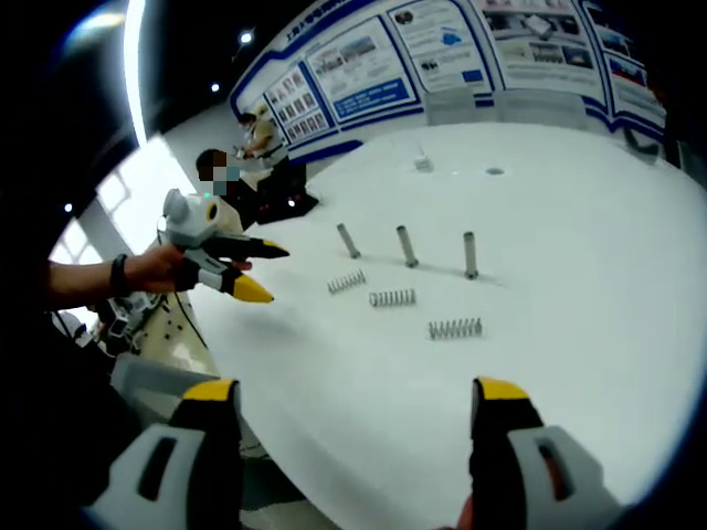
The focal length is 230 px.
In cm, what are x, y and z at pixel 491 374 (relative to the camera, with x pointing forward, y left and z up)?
(16.0, -11.3, -8.6)

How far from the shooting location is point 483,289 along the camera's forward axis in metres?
0.22

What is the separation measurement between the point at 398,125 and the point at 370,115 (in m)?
0.35

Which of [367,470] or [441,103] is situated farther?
[441,103]

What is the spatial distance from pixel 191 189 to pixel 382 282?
4.46 meters

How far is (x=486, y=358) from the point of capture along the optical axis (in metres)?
0.17

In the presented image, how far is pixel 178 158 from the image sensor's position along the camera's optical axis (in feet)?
9.33

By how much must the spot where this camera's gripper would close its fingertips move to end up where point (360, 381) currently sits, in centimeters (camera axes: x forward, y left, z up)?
(8.0, 0.1, -4.1)

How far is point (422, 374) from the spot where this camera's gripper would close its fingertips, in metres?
0.09

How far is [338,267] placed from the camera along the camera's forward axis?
35.2 cm

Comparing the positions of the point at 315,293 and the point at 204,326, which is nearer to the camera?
the point at 315,293

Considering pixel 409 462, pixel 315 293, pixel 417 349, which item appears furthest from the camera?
pixel 315 293

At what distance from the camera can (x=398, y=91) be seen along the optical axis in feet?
5.68

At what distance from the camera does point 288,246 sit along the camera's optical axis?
47.7cm

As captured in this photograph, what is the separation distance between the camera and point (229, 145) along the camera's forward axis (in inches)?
137.20

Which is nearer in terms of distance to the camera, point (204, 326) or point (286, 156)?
point (204, 326)

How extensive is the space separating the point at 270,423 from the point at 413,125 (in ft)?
8.28

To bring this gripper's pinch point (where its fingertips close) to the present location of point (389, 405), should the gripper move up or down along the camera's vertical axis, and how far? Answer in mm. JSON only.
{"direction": "down", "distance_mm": 53}

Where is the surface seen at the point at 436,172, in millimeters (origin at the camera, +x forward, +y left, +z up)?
(475, -183, 232)

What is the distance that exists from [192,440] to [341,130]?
310.7cm

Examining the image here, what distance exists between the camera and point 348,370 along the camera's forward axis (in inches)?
8.63

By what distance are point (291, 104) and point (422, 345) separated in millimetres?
3562

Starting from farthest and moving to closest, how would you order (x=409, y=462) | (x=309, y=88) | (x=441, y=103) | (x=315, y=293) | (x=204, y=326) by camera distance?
(x=309, y=88) → (x=441, y=103) → (x=204, y=326) → (x=315, y=293) → (x=409, y=462)

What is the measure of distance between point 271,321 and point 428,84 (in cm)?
229.1

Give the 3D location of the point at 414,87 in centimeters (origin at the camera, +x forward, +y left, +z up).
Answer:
(161.2, -54.1, 175.1)

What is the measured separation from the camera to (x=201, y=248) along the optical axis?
251 mm

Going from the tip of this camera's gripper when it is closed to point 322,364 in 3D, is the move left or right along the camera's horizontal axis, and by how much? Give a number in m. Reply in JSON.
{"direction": "left", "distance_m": 0.042}
